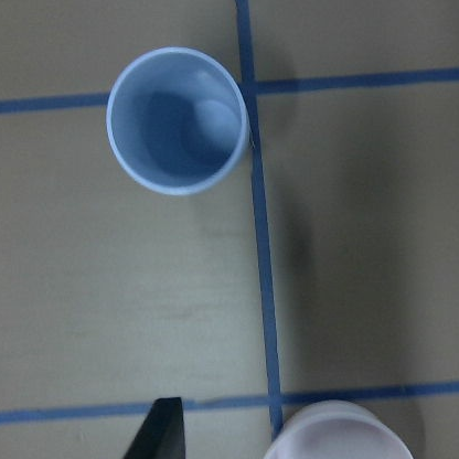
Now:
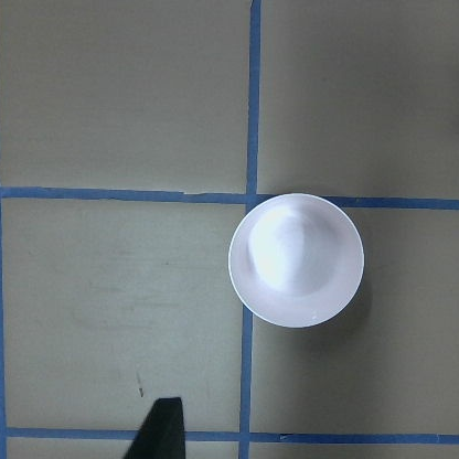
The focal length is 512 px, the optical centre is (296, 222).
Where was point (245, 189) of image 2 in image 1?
[267, 388]
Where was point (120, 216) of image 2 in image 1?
[124, 434]
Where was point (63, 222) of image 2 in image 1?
[58, 446]
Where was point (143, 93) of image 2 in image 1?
[137, 290]
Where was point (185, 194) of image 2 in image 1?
[197, 402]
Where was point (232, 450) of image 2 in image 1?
out of view
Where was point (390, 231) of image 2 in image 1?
[446, 421]
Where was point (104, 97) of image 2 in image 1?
[91, 300]
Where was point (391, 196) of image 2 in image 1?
[444, 381]
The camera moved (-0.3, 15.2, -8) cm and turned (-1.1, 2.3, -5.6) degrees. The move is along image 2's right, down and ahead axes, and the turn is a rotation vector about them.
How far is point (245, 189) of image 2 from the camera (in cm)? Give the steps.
Match in image 1: (267, 388)
Lens distortion: small
Corrected for the turn = (267, 388) rotated by (1.1, -2.3, 5.6) degrees = (231, 373)
Disparity in y = 373 - 189 = 184 px
Pixels from centre = 373 - 222 = 151 px
Depth = (focal length · move down - pixels from centre · move ahead) / disparity = (512 · 15.2 - 151 · (-8)) / 184 = (7782.4 - (-1208)) / 184 = 8990.4 / 184 = 48.9 cm
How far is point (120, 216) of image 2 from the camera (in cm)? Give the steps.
Match in image 1: (124, 434)
Lens distortion: small
Corrected for the turn = (124, 434) rotated by (1.1, -2.3, 5.6) degrees = (83, 407)
Disparity in y = 407 - 216 = 191 px
Pixels from centre = 407 - 222 = 185 px
Depth = (focal length · move down - pixels from centre · move ahead) / disparity = (512 · 15.2 - 185 · (-8)) / 191 = (7782.4 - (-1480)) / 191 = 9262.4 / 191 = 48.5 cm
